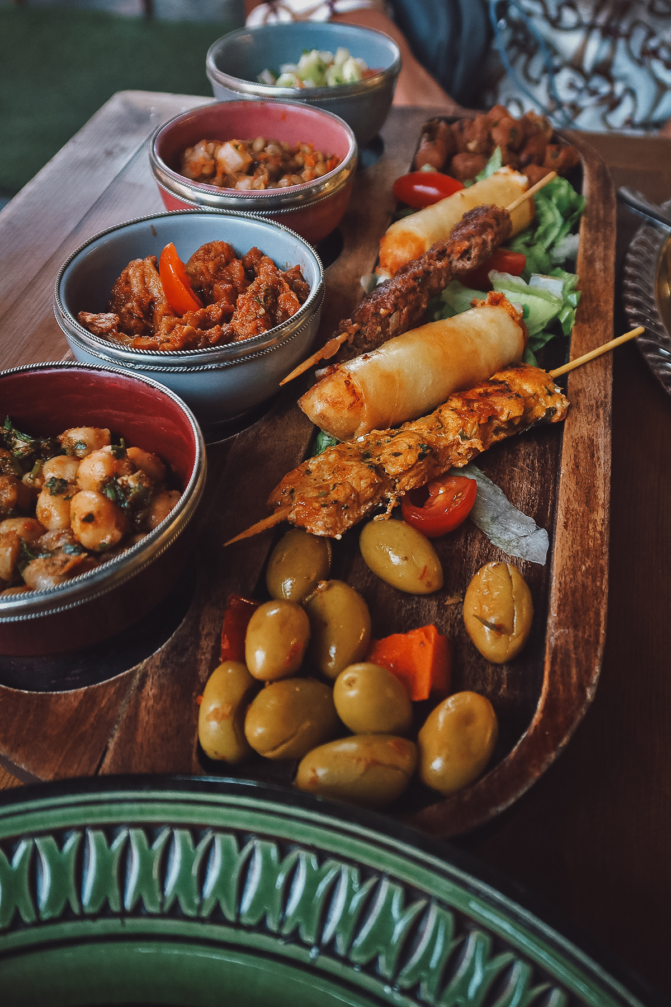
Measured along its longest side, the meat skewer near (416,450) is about eighteen centimetres.
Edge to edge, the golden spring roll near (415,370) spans three centimetres.
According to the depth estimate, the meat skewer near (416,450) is thirty-four centimetres from the camera.
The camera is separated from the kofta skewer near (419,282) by thirty-nine centimetres.
